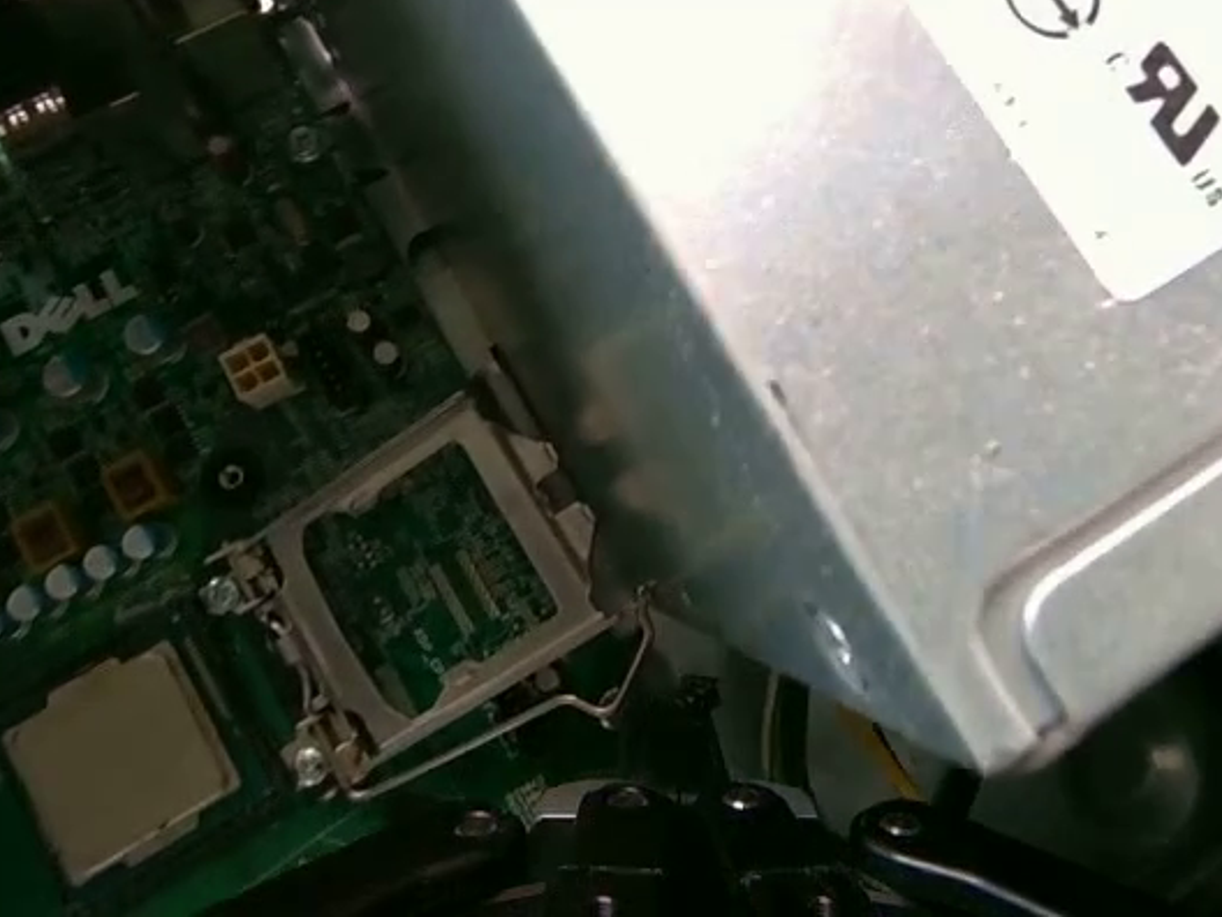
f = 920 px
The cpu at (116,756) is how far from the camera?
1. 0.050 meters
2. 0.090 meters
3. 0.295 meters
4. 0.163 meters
4.
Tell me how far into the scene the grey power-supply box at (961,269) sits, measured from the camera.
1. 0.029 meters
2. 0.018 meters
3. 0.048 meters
3.
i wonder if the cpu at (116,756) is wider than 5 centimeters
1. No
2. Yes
1.
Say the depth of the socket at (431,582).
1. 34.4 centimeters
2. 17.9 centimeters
2.
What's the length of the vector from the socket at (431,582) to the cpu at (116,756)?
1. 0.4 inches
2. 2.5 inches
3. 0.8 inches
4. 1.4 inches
2.
